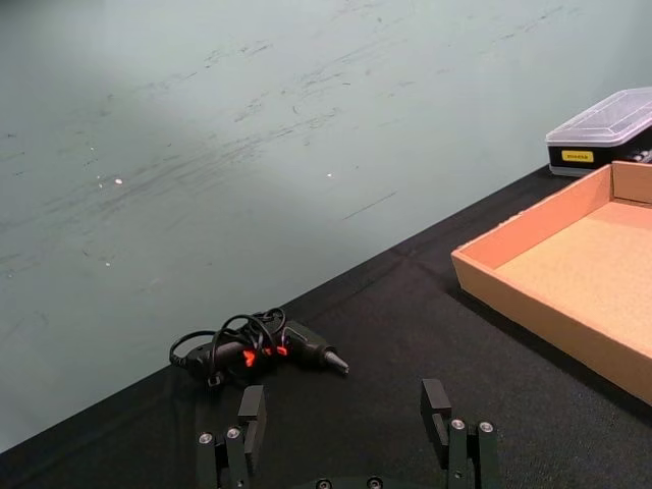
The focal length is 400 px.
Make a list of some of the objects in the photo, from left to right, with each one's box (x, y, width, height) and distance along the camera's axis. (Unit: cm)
1. cardboard box: [452, 162, 200, 242], 33.4 cm
2. black plastic storage box: [546, 88, 106, 88], 43.0 cm

